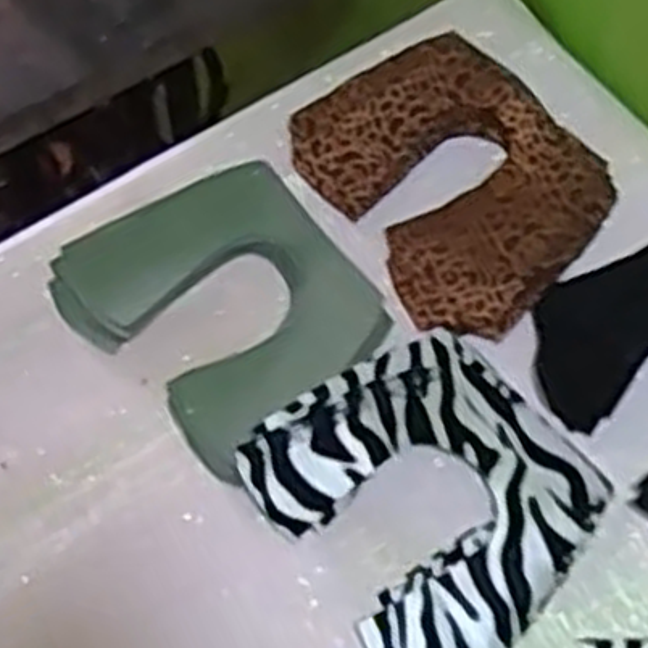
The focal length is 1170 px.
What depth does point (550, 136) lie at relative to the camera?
0.678 metres

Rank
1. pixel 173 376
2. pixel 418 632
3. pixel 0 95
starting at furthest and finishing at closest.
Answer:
1. pixel 0 95
2. pixel 173 376
3. pixel 418 632

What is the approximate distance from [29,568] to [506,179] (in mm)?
335

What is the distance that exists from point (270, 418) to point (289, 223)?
0.120 meters

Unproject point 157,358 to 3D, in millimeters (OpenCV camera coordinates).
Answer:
(-90, 19, 635)

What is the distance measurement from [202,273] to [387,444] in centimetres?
14.4

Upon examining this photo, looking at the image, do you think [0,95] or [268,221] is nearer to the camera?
[268,221]

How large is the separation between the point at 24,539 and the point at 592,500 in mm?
286

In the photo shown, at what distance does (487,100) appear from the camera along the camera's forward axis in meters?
0.678

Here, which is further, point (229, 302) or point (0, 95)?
point (0, 95)

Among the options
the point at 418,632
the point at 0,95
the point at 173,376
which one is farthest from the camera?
the point at 0,95

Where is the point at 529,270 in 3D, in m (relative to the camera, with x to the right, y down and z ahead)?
(0.112, -0.029, 0.640)

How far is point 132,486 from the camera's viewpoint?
1.990 feet

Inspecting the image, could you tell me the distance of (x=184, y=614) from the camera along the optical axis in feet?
1.895

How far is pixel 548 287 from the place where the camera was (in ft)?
2.111

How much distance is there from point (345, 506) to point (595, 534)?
0.124m

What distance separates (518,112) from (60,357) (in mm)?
294

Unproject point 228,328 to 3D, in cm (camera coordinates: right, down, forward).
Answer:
(-5.3, 0.2, 64.4)

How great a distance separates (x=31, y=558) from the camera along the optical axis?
589 millimetres

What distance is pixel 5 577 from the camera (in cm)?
58.4

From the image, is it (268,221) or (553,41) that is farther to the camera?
(553,41)

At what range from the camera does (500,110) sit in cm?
67.7

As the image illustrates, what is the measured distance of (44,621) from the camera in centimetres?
57.4
